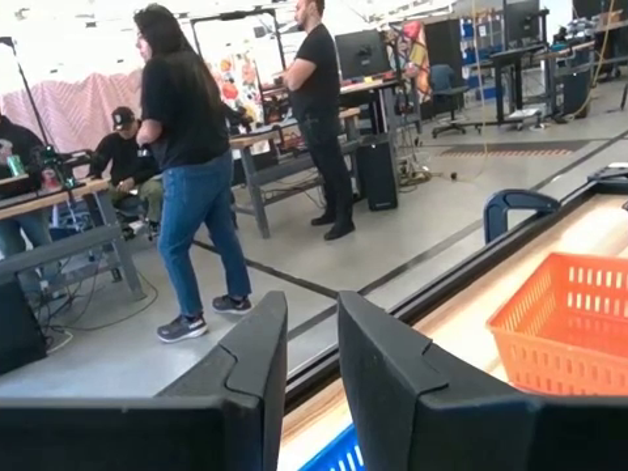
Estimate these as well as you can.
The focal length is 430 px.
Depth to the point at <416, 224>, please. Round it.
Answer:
Somewhere near 10 feet.
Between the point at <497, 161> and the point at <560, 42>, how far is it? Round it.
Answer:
Roughly 5 feet.
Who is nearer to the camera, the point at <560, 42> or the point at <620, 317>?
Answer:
The point at <620, 317> is nearer.
